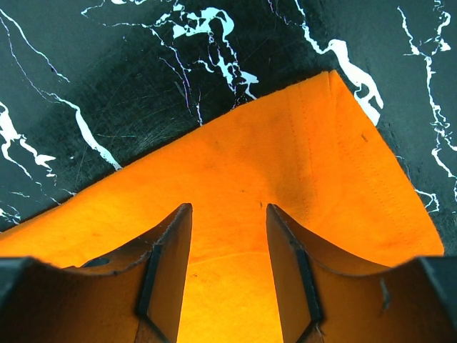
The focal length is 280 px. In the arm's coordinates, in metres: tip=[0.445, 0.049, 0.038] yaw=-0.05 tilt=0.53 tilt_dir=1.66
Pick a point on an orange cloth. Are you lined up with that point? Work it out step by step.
Orange cloth: at (285, 143)
Where the gripper would land: (231, 194)
Offset right in the picture ≈ 0.030 m
Offset up in the picture ≈ 0.033 m
Picture right, in the arm's axes = (cos(yaw), sin(yaw)) = (cos(-0.05), sin(-0.05)) = (0.999, -0.050)
Picture up, in the arm's axes = (-sin(yaw), cos(yaw)) = (0.050, 0.999)
Move = offset right × picture right + offset up × picture up = 0.030 × (0.999, -0.050) + 0.033 × (0.050, 0.999) = (0.032, 0.031) m
Goal = tip + move = (0.445, 0.049) + (0.032, 0.031) = (0.477, 0.080) m
Length of the move = √(0.032² + 0.031²) = 0.045 m
Lined up (within 0.02 m)? 0.045 ≥ 0.02, so no
